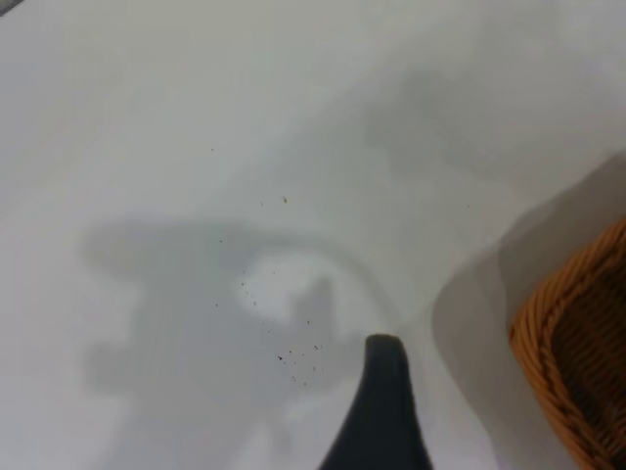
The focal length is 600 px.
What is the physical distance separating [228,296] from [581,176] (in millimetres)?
243

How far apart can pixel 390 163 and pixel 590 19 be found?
0.169 metres

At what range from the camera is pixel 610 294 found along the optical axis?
337 millimetres

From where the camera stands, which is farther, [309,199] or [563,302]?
[309,199]

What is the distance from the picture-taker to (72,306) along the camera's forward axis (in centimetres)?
34.2

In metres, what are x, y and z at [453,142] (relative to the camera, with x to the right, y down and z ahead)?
(0.086, -0.064, 0.386)

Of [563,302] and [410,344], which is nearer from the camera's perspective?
[563,302]

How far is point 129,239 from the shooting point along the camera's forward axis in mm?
349

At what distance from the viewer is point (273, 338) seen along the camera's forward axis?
1.184ft

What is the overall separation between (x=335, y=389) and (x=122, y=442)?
0.125 m

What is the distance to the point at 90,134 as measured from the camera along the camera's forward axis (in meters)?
0.349

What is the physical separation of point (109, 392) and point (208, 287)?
3.16 inches

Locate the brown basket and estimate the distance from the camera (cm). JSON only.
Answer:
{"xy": [577, 353], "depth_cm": 33.6}

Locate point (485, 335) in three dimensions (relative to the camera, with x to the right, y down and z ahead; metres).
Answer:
(0.106, 0.060, 0.385)

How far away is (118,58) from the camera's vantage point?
35.4 centimetres

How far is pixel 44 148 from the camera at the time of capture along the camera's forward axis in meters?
0.344

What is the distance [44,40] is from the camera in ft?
1.140
